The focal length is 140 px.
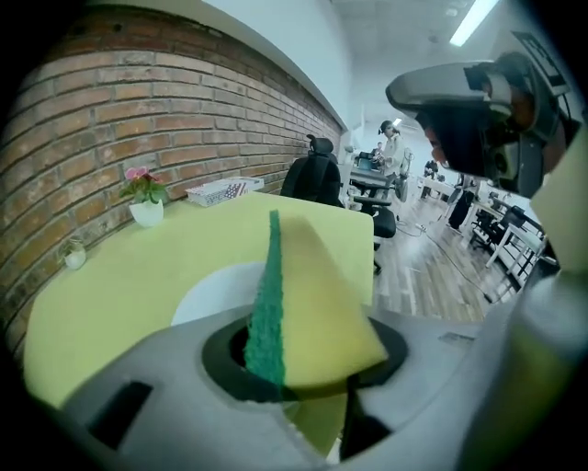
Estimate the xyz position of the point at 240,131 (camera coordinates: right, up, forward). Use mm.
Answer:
(-267, 482, 539)

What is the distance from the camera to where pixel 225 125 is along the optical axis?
0.462m

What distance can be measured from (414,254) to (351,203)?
1.165 meters

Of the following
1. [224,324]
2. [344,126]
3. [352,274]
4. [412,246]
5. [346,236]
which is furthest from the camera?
[344,126]

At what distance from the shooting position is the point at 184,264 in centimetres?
17.3

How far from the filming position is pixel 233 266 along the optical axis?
0.164 m

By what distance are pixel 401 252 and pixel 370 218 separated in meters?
1.547

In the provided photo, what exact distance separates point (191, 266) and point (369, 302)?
247 mm

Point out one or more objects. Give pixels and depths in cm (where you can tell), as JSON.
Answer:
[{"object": "sponge", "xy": [317, 313]}, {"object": "green tabletop", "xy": [129, 267]}, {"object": "plate", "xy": [212, 289], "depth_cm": 13.6}]

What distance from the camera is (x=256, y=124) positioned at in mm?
607

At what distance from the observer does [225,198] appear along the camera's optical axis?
400mm

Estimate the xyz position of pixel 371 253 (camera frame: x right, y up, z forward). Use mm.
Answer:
(126, -34, 218)

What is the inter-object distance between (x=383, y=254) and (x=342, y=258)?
151.6cm

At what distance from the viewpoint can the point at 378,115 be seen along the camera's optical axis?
3493 millimetres

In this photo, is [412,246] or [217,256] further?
[412,246]

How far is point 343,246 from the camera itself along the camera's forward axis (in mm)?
232

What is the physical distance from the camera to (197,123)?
0.361 m

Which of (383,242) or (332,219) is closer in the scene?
(332,219)
